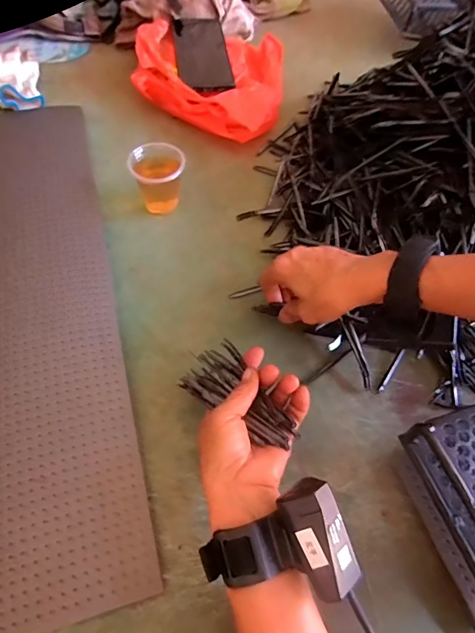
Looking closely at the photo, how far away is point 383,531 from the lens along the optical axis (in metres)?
0.364

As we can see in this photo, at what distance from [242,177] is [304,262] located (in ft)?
0.823

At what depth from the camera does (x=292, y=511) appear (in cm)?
28.3

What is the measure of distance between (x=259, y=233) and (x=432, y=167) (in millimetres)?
195

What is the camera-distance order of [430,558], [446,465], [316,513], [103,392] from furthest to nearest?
[103,392]
[430,558]
[446,465]
[316,513]

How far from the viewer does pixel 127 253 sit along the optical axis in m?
0.501

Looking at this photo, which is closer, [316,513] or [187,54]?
[316,513]

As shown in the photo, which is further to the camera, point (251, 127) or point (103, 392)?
point (251, 127)

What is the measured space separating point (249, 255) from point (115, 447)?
0.830ft

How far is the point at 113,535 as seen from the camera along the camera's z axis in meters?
0.344

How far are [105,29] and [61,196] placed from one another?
0.379 metres

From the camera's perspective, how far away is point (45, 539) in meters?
0.339

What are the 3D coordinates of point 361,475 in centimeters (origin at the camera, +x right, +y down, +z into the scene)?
(10.8, 14.0, 38.8)

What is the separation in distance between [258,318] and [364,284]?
0.147 metres

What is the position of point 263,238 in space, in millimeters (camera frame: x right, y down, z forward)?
(30, -92, 522)

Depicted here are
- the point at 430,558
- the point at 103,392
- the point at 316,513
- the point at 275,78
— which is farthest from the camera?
the point at 275,78

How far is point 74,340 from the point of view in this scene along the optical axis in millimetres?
429

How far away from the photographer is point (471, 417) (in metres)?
0.338

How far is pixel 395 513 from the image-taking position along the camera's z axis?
36.9 centimetres

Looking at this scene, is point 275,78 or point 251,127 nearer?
point 251,127

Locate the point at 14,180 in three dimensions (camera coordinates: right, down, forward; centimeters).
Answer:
(-27.2, -16.6, 54.1)

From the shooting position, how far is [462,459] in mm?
319
